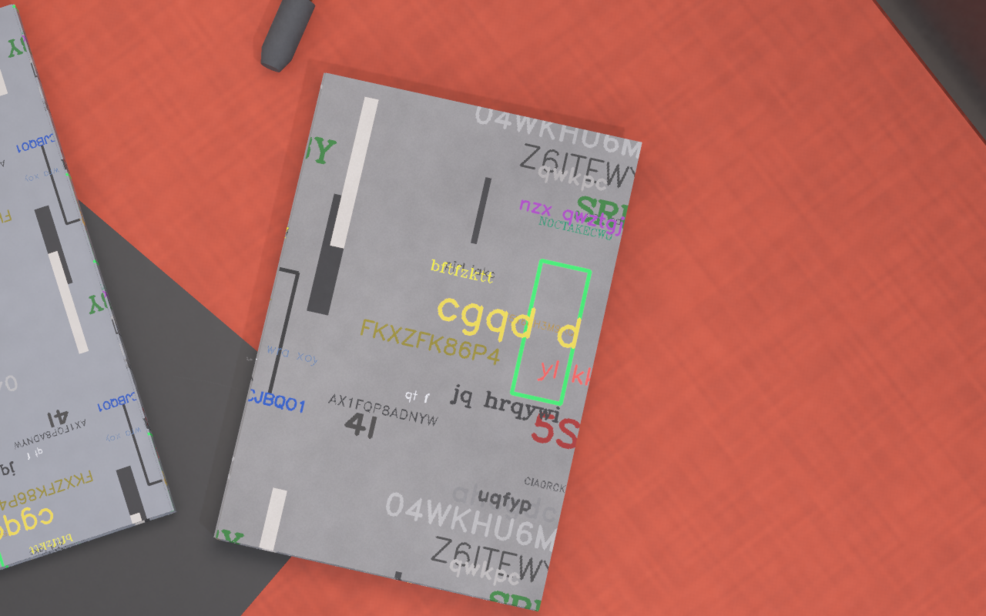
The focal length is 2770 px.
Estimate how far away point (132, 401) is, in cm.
122.5
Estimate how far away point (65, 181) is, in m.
1.239
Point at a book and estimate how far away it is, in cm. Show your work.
Location: (429, 342)
Opposite edges: (376, 574), (480, 107)
Size in pixels = √((480 − 376)² + (574 − 107)²) = 478 px
Actual size ≈ 21.3 cm
Depth = focal length × actual size / size in pixels = 2770 × 21.3 / 478 = 123.4 cm
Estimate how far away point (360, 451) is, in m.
1.217
